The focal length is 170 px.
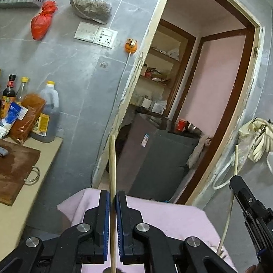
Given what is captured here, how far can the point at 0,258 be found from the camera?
15.3 cm

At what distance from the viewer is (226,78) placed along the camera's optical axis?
51.09 inches

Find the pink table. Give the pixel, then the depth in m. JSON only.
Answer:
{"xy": [168, 220], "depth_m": 0.482}

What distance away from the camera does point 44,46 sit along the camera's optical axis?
22.19 inches

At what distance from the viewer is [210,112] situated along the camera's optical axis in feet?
4.730

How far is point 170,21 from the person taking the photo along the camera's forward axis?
1.723m

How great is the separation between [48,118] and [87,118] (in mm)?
187

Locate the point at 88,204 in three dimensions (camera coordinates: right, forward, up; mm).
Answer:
(-127, 408, -185)

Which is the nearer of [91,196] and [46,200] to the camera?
[91,196]

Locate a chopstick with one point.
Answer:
(112,207)

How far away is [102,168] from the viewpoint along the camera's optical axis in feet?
2.780

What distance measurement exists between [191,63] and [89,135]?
1.750m

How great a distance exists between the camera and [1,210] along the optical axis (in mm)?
247

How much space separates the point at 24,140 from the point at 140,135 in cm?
101.3

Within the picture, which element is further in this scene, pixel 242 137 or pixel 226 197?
pixel 226 197

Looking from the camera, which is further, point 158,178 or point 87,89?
point 158,178

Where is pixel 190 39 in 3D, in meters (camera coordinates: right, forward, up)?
(0.764, 1.849, 1.286)

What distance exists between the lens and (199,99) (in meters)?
1.657

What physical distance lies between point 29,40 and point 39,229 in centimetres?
115.7
